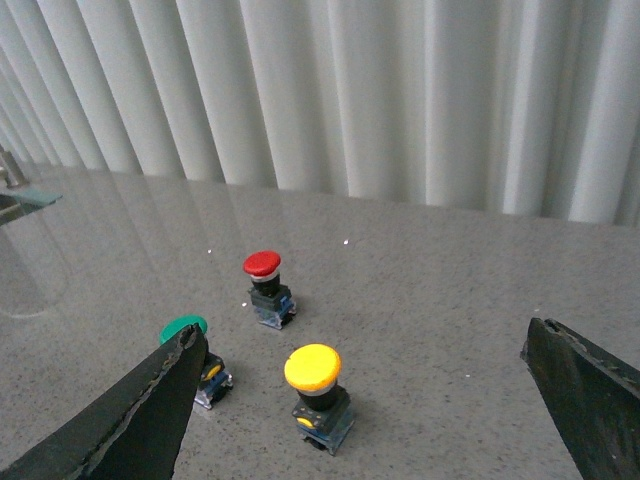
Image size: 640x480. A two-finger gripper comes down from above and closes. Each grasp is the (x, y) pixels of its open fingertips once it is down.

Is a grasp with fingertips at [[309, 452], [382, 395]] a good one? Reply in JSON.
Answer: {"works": false, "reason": "slips"}

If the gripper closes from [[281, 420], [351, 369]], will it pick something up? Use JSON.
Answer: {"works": true}

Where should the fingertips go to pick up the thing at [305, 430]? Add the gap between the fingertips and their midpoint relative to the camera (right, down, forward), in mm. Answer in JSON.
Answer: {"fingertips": [[276, 404], [359, 385]], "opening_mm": 61, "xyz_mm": [-2, 109, 289]}

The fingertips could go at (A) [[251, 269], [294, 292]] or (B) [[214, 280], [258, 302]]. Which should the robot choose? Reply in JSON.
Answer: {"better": "A", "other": "slips"}

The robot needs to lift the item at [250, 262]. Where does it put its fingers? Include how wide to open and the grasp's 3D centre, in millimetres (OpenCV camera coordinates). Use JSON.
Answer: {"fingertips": [[238, 276], [296, 293]], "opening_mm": 81, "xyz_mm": [-58, 42, 425]}

